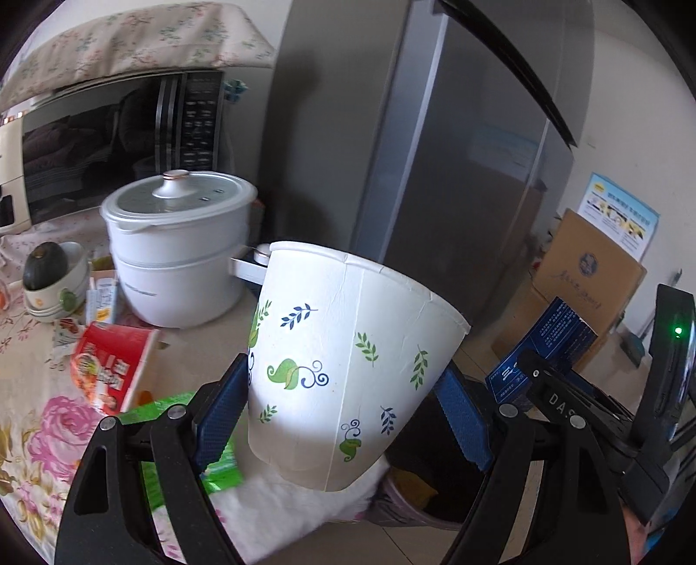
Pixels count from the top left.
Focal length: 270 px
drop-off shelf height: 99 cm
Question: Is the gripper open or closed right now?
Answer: The gripper's jaws are apart, with a white patterned cup between them.

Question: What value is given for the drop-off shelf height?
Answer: 99 cm

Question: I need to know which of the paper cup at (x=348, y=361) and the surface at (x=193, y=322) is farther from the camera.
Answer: The surface at (x=193, y=322).

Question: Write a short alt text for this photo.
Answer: A black gripper reaches around a leaf-patterned paper cup beside a flowery tablecloth, with a microwave and a fridge behind.

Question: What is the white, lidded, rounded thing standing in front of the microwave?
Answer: It looks like a white cooking pot or electric cooker with a lid.

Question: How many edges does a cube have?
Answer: A cube has twelve edges.

